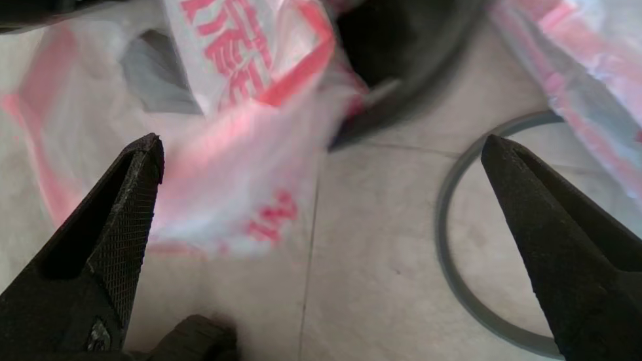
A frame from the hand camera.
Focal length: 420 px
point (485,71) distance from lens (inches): 18.0
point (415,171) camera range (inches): 19.5
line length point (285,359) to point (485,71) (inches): 17.5
